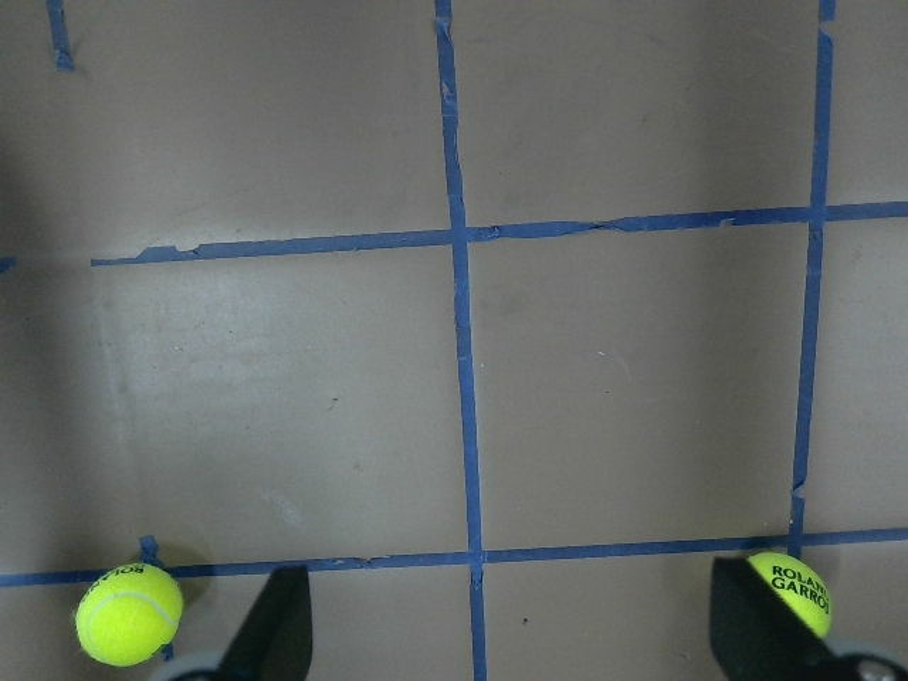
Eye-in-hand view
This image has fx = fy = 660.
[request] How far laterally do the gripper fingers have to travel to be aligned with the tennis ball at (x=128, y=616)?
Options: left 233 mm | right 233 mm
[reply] left 233 mm
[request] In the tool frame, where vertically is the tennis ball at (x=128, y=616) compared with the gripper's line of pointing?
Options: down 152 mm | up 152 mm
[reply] down 152 mm
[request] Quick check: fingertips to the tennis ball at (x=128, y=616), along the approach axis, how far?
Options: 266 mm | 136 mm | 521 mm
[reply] 266 mm
